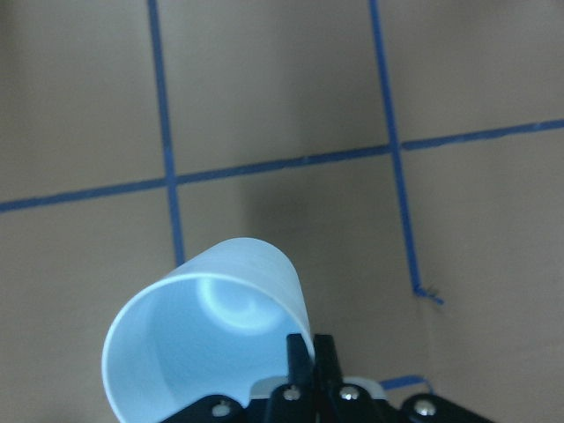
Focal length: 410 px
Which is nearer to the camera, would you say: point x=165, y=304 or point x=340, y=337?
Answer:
point x=165, y=304
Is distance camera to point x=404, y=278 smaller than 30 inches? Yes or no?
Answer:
yes
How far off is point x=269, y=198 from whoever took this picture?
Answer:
about 16.6 inches
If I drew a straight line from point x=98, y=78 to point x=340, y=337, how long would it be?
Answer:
about 14.3 inches
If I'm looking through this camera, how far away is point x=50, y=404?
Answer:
about 15.3 inches
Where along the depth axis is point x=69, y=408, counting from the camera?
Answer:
about 15.3 inches
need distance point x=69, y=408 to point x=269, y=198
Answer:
about 11.0 inches
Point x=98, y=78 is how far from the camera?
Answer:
about 16.4 inches
